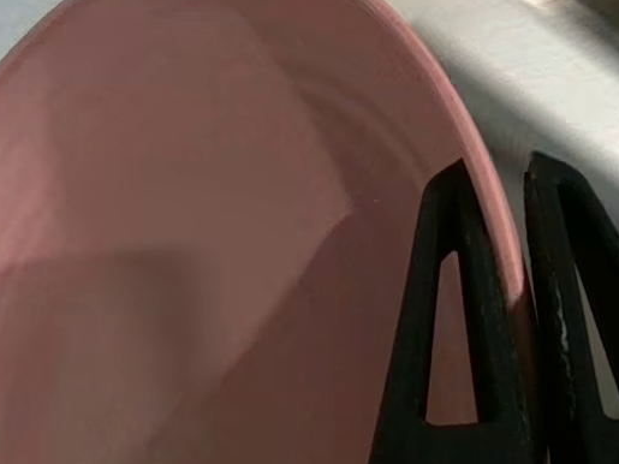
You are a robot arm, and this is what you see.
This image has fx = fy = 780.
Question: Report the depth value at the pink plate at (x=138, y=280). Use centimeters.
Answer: roughly 20.5 cm

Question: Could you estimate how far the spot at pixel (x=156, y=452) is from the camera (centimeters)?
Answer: roughly 19.7 cm

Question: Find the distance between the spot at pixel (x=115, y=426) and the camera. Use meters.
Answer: roughly 0.205 m

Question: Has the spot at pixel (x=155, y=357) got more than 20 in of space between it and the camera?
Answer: no

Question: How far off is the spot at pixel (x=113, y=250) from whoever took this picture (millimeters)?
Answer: roughly 211 mm

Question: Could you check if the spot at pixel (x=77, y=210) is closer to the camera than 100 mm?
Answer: no

